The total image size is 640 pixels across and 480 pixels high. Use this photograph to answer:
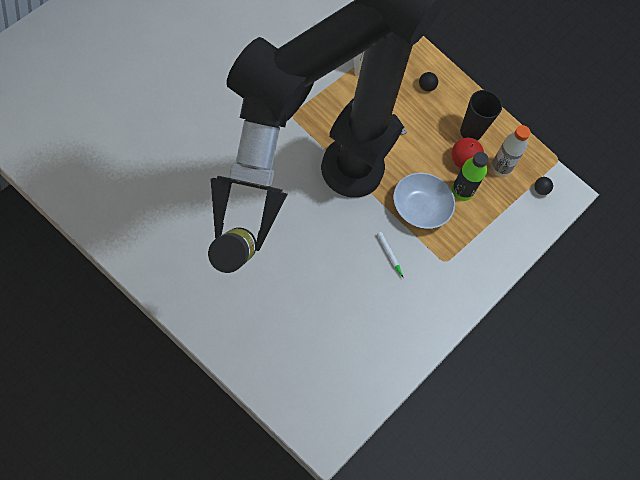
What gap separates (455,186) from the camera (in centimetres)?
232.2

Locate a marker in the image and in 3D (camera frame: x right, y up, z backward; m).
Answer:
[389, 252], at (0.142, -0.025, -2.246)

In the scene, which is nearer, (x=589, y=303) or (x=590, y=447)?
(x=590, y=447)

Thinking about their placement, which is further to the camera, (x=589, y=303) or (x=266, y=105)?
(x=589, y=303)

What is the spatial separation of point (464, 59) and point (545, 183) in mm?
1023

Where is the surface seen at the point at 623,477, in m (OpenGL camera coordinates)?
(0.765, -0.599, -2.778)

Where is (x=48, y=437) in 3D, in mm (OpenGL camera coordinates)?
(-639, -465, -2594)

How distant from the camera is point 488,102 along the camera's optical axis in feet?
7.746

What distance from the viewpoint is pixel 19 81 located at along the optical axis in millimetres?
2298

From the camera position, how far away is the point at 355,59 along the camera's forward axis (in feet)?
7.988

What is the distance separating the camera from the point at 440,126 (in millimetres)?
2416

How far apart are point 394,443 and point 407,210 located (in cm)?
70.2

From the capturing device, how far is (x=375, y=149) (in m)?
2.140

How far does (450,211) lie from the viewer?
2295mm

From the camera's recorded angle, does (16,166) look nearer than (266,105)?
No

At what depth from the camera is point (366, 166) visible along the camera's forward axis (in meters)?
2.243

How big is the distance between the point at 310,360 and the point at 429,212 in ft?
1.389

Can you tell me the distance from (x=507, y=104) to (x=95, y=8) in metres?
1.332
